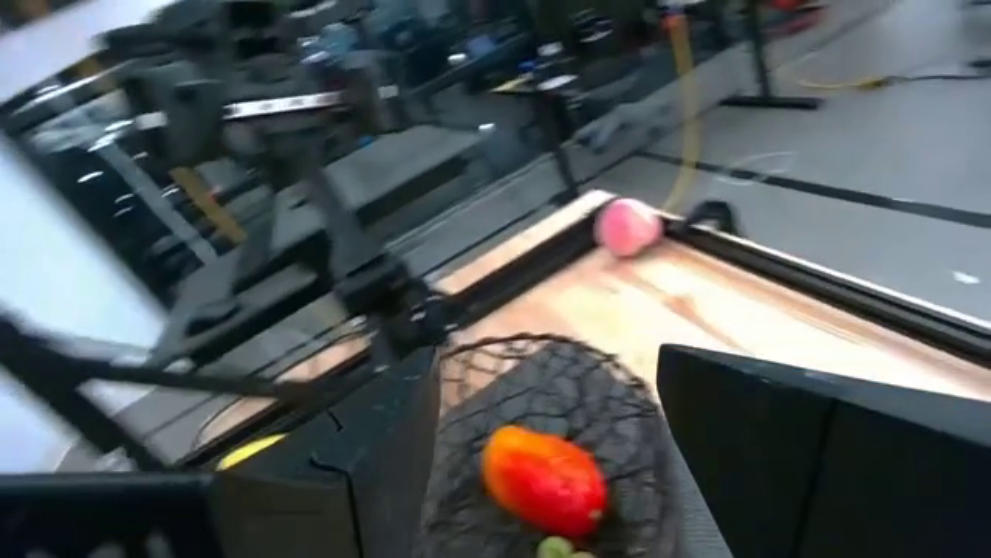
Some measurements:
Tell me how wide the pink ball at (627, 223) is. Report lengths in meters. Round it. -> Approximately 0.08 meters.
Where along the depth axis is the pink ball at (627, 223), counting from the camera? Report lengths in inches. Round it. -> The depth is 26 inches.
